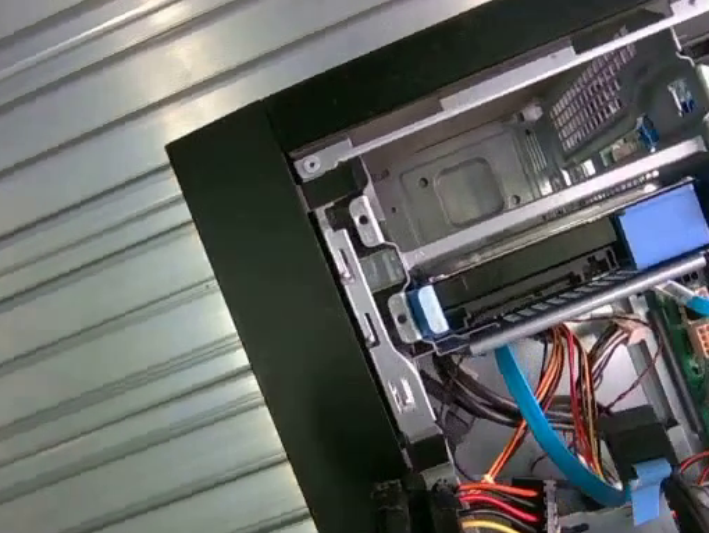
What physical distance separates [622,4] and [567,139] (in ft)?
0.476

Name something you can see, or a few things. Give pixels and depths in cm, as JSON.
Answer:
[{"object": "disk", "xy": [537, 287], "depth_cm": 18.9}]

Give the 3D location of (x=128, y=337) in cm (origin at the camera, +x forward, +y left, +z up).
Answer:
(36.5, 14.9, -4.7)

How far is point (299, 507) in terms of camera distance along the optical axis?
1.152 feet

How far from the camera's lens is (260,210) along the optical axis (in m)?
0.179

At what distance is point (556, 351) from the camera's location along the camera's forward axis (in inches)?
11.15

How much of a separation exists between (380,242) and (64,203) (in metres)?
0.273

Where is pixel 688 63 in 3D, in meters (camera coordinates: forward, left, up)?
(0.181, -0.111, 0.067)

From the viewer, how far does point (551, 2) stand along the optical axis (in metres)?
0.170

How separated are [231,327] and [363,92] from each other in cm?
22.3

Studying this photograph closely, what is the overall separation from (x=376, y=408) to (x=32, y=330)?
0.973 ft

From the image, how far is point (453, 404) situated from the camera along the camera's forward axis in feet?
0.919

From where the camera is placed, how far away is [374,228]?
0.624 feet

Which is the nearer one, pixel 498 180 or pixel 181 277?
pixel 498 180

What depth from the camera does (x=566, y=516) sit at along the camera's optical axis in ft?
0.916

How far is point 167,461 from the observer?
14.18 inches

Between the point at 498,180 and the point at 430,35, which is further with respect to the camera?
the point at 498,180

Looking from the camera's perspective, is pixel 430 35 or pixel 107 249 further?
pixel 107 249
